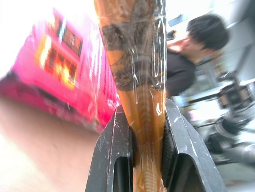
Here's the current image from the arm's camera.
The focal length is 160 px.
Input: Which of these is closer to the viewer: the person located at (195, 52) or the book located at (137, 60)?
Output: the book
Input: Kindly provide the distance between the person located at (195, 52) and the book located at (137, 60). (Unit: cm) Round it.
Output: about 97 centimetres
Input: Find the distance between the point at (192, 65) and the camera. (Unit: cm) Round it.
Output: about 93 centimetres
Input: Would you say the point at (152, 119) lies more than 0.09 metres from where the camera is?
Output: no
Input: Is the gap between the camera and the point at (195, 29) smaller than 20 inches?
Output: no
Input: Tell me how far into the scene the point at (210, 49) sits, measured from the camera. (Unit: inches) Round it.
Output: about 35 inches
